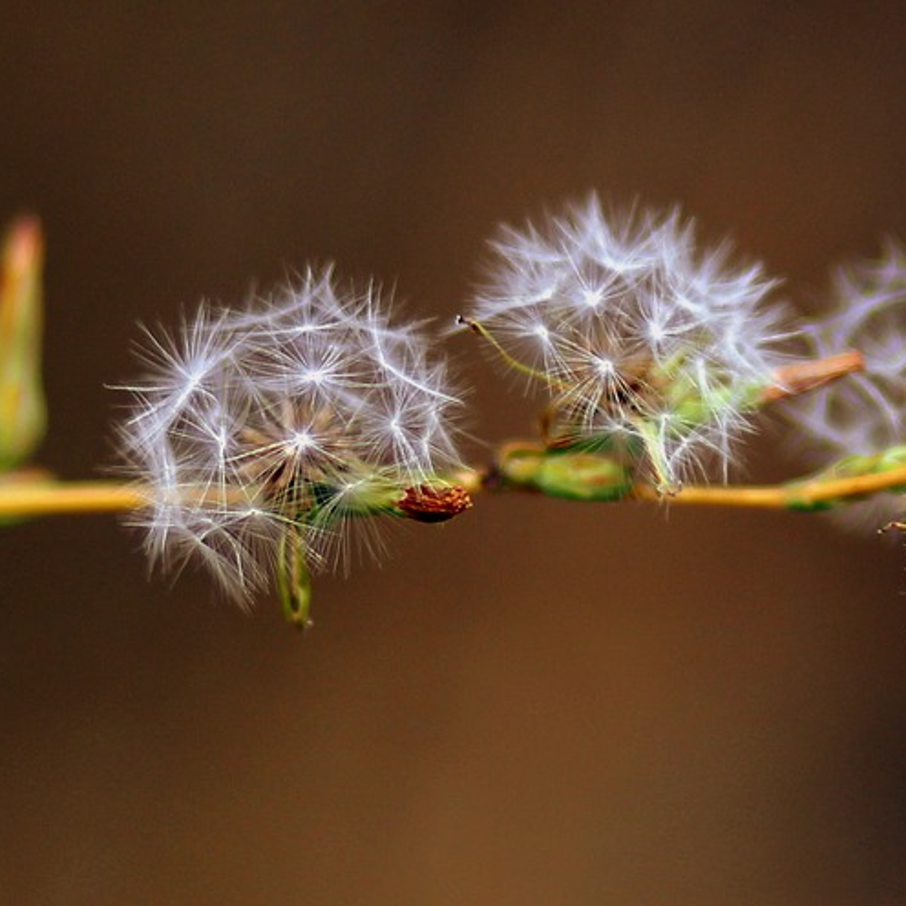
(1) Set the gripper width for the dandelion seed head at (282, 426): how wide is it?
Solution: 1.8 cm
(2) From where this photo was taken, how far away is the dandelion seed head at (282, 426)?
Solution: 8.0 cm
